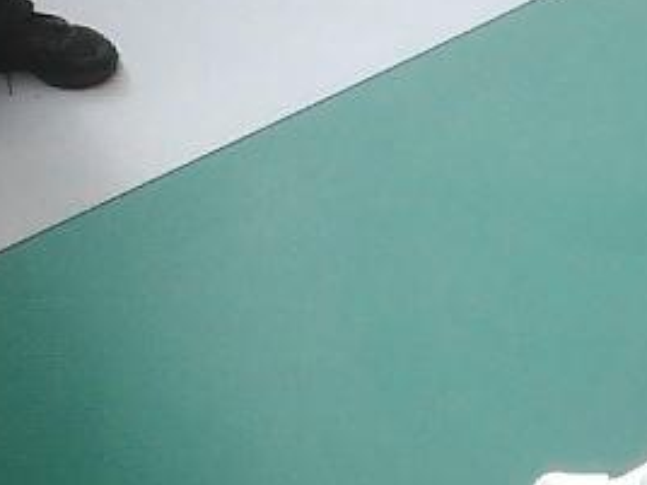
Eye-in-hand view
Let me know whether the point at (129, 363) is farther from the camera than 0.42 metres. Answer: Yes.
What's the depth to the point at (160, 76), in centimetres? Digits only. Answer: 174.1
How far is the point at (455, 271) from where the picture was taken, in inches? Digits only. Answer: 25.6
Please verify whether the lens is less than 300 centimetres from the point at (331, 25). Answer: Yes.
